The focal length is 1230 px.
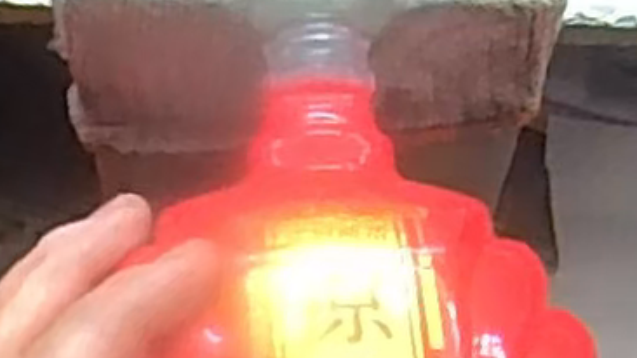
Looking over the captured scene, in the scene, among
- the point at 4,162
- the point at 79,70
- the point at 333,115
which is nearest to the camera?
the point at 333,115

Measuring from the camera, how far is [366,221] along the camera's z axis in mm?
247

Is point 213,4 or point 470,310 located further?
point 213,4

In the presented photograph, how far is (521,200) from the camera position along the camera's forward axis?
1.407 ft

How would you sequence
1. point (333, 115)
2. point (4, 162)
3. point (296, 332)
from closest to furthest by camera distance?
point (296, 332)
point (333, 115)
point (4, 162)

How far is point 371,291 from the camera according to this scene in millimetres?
237

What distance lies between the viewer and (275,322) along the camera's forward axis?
234 mm

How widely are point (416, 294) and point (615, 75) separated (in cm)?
22.6

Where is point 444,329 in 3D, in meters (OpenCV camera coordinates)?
(0.024, 0.029, 0.237)

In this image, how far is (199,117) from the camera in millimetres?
311

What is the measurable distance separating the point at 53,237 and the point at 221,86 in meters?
0.064

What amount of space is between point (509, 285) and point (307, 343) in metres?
0.050

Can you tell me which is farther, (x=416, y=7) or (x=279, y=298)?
(x=416, y=7)

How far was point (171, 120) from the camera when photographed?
0.316m

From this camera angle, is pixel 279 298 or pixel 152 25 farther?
pixel 152 25

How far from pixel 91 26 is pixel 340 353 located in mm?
104

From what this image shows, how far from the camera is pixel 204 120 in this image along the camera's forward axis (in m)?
0.312

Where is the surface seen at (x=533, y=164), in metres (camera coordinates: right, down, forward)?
(0.075, -0.005, 0.431)

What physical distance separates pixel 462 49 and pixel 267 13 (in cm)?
4.7

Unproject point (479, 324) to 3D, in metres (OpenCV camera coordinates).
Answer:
(0.032, 0.029, 0.245)

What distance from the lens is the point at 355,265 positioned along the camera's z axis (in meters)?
0.240

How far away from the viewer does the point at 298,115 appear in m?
0.276

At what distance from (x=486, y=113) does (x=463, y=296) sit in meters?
0.080
